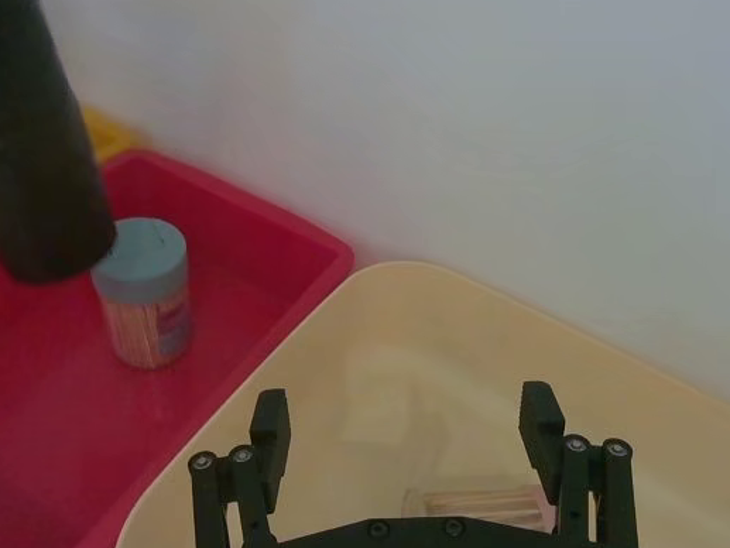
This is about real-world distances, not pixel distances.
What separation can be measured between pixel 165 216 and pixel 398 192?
175 millimetres

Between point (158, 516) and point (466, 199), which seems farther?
point (466, 199)

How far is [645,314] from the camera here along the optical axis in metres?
0.294

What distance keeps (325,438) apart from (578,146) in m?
0.211

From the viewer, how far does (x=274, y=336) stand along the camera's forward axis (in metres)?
0.284

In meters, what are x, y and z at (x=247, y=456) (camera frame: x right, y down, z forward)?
(-0.031, 0.049, 0.149)

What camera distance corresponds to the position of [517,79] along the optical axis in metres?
0.252

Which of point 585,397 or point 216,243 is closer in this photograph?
point 585,397

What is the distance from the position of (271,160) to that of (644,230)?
8.64 inches

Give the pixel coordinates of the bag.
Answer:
(12, 112)

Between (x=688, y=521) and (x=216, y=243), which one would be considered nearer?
(x=688, y=521)

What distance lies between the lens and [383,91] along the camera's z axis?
28.4cm

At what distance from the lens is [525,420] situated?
0.168m

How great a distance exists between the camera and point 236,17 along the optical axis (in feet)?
0.995

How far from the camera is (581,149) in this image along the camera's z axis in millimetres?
255

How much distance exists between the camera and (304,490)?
0.999 feet

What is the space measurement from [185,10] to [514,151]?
203 millimetres

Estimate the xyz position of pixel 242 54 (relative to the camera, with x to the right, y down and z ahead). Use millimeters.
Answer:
(-69, -125, 317)
